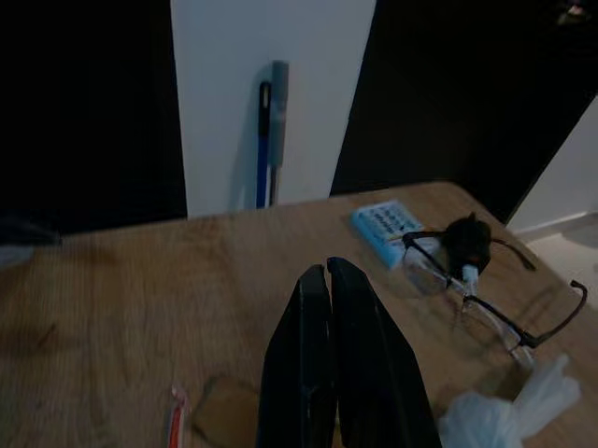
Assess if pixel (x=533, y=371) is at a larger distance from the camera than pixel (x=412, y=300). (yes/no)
no
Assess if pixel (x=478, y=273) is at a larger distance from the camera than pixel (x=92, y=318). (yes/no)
yes
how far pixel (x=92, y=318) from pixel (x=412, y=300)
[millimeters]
273 millimeters
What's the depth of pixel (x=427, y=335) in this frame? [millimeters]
330 millimeters
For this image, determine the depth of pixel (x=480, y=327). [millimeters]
339 millimeters
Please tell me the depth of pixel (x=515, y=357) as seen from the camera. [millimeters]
316 millimeters
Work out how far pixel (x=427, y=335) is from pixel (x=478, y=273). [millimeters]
80 millimeters
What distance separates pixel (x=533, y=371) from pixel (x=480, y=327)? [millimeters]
52 millimeters
